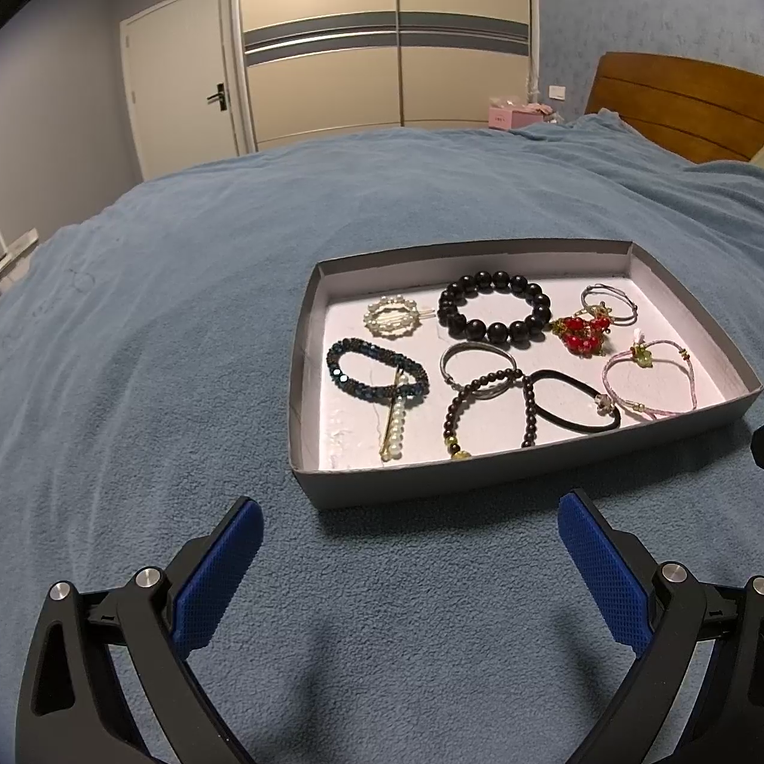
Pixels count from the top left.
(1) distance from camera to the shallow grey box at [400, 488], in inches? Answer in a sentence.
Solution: The shallow grey box at [400, 488] appears at a camera distance of 6.3 in.
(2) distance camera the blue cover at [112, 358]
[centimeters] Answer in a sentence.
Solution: Seen from the camera, the blue cover at [112, 358] lies at a depth of 24.4 cm.
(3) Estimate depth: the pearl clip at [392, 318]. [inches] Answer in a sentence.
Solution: The estimated depth of the pearl clip at [392, 318] from the camera is 10.4 in.
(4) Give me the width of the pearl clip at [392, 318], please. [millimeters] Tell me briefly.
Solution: The width of the pearl clip at [392, 318] is 41 mm.
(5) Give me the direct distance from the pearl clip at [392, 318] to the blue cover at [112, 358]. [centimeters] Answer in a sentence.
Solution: As the crow flies, the pearl clip at [392, 318] to the blue cover at [112, 358] is 25.0 cm.
